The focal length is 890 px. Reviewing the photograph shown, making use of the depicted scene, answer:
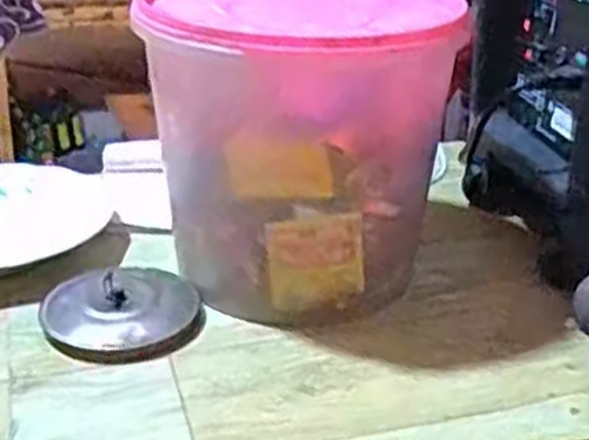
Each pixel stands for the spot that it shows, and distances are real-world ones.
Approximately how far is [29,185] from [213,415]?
1.245ft

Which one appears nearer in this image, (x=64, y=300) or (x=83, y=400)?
(x=83, y=400)

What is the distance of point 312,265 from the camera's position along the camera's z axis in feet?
2.253

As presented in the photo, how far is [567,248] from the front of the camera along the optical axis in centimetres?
73.8

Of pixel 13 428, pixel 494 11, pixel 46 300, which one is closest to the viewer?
pixel 13 428

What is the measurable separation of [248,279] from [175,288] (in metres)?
0.066

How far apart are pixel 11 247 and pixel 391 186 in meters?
0.409

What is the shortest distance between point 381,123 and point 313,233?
0.323ft

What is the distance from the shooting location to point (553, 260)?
0.754 meters

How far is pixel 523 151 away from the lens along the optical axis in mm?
829

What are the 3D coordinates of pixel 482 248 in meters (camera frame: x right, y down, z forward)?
(0.177, 0.027, 0.832)

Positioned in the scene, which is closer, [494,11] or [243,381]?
[243,381]

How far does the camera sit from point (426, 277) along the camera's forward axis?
78.3 cm

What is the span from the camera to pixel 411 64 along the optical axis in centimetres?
63.6

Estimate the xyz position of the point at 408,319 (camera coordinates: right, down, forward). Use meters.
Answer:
(0.095, 0.082, 0.727)

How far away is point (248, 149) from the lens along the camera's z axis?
67.0 cm

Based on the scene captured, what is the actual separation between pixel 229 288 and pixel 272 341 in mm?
66

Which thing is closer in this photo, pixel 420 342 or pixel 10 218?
pixel 420 342

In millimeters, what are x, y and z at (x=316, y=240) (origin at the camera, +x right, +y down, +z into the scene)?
(17, 16, 671)

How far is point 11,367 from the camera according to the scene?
0.651 metres

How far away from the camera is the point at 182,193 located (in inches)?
28.49

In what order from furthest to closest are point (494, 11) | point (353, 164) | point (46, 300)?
1. point (494, 11)
2. point (46, 300)
3. point (353, 164)

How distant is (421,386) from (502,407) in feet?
0.198
